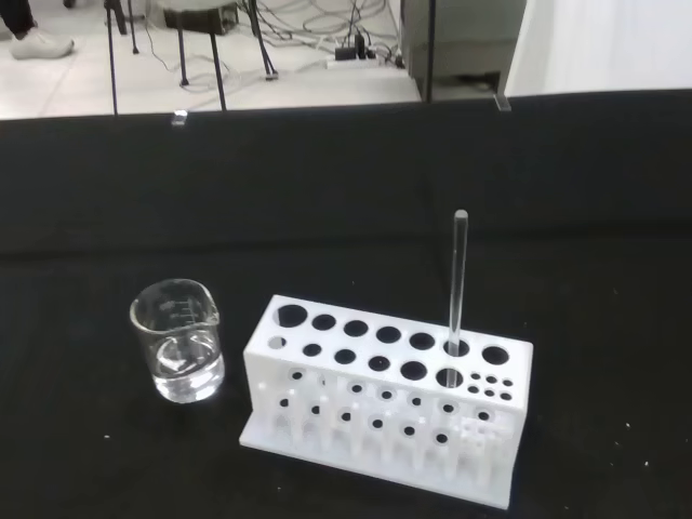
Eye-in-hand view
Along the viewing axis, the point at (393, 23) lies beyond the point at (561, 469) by 105.3 inches.
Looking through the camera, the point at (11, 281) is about 29.3 inches away.
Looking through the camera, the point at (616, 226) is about 31.4 inches away.
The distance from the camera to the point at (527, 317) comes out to 26.9 inches.
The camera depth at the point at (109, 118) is 40.2 inches.
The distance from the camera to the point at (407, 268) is 29.4 inches.
